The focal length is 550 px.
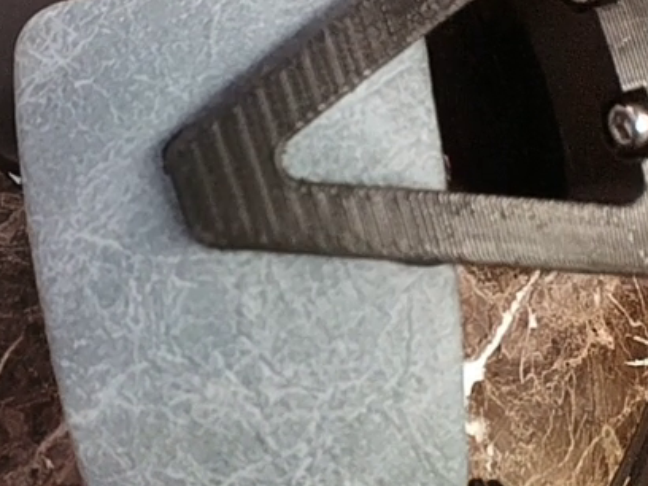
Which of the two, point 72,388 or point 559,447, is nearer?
point 72,388

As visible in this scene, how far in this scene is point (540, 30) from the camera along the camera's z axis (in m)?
0.074

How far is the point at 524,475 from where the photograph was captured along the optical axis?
0.238 metres

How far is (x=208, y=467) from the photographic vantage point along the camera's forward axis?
3.14 inches

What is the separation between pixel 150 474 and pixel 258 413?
2.1cm

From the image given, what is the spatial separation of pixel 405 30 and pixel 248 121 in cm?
2.3

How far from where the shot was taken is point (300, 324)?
80 millimetres

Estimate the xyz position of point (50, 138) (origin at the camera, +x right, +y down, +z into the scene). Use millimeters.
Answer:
(-41, -16, 74)

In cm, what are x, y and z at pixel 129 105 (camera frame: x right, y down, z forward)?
(-2.8, -2.0, 7.5)

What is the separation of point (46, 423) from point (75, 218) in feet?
0.431

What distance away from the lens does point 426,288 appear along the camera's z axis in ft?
0.270

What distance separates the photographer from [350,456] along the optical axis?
0.270ft

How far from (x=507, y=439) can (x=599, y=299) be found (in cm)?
12.5

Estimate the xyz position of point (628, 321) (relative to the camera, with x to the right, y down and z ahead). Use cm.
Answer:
(19.9, 5.2, 31.8)

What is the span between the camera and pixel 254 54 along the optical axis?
2.99 inches

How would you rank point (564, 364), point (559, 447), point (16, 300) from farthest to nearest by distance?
point (564, 364), point (559, 447), point (16, 300)

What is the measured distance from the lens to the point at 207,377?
79 mm

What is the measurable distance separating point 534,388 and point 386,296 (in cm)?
21.7

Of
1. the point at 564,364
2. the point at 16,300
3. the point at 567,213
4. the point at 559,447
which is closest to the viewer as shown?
the point at 567,213

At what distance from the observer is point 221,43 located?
0.247 ft

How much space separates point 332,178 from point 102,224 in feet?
0.113

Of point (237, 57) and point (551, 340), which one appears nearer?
point (237, 57)

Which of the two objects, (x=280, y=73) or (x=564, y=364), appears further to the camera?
(x=564, y=364)
